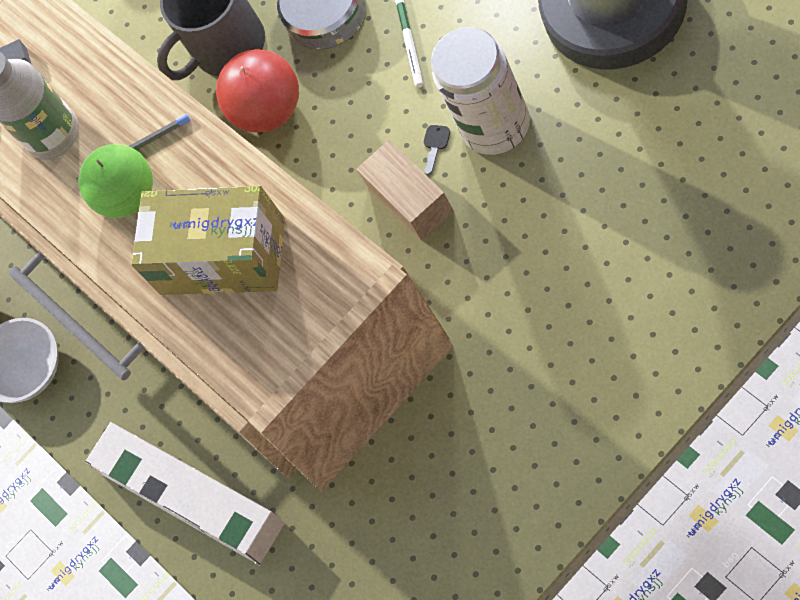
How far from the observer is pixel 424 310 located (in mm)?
1633

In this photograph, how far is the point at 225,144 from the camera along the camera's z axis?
65.58 inches

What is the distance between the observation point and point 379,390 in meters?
1.661

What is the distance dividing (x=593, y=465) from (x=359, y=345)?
23.5cm

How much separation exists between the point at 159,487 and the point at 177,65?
46.3 centimetres

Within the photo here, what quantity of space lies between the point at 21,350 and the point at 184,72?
1.046 ft

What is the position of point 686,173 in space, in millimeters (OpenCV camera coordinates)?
(262, -116, 1724)

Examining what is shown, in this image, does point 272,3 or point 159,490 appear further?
point 272,3

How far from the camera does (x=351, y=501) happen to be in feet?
5.533

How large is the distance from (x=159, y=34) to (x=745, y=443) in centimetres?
100.8

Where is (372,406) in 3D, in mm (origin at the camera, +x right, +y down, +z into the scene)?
(-24, 94, 1670)

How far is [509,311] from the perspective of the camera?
1.717 m

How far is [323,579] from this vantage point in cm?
166.5

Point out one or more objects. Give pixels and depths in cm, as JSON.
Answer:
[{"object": "mug", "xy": [211, 38], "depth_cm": 183.2}, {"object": "jar", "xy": [480, 90], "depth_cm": 167.5}]

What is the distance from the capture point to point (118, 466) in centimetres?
171.7

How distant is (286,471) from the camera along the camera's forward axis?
66.12 inches

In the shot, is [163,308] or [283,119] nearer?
[163,308]

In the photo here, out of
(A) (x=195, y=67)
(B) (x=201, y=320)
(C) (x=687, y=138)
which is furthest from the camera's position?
(A) (x=195, y=67)
